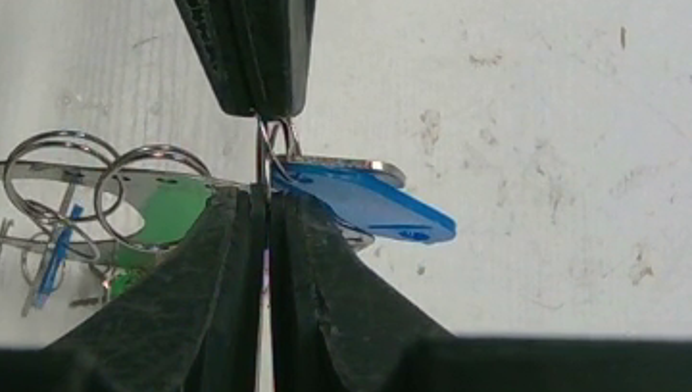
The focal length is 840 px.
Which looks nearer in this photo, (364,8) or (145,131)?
(145,131)

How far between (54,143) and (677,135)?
32.9 centimetres

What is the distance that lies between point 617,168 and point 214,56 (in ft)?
1.165

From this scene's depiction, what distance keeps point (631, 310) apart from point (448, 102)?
0.456ft

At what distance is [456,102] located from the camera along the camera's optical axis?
0.407 metres

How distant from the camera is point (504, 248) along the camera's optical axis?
15.97 inches

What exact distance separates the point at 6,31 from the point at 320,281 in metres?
0.266

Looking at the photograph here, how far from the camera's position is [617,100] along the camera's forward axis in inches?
17.81

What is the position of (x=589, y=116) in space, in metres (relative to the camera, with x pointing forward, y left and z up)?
(0.442, -0.125, 0.042)

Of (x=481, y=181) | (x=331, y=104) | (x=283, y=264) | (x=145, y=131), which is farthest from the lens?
(x=481, y=181)

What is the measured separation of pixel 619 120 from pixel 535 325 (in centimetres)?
12.3

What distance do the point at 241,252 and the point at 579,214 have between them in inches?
13.22

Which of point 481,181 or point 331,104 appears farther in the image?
point 481,181

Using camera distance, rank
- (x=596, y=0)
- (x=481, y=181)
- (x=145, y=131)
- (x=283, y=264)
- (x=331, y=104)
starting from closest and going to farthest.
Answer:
(x=283, y=264)
(x=145, y=131)
(x=331, y=104)
(x=481, y=181)
(x=596, y=0)

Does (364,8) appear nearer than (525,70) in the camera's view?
Yes

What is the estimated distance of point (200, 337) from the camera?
84mm

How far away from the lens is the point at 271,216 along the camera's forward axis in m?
0.137

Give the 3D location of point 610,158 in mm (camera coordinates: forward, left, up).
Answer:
(443, -136, 20)

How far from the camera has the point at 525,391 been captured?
35 millimetres

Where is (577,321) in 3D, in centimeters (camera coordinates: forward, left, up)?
(41.7, -11.0, -5.9)

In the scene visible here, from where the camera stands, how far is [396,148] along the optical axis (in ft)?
1.276

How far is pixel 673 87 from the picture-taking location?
0.471m

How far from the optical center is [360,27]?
0.391 m
